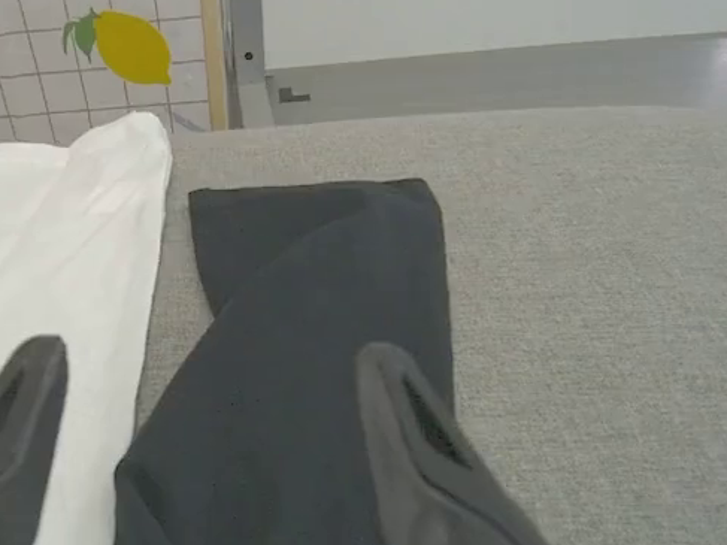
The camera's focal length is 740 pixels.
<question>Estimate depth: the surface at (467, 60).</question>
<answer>about 1135 mm</answer>
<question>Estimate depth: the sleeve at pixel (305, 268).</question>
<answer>about 251 mm</answer>
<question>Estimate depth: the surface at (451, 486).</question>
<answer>about 84 mm</answer>
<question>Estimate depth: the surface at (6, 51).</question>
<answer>about 774 mm</answer>
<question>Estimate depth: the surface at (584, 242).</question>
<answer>about 309 mm</answer>
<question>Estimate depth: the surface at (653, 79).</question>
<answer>about 1206 mm</answer>
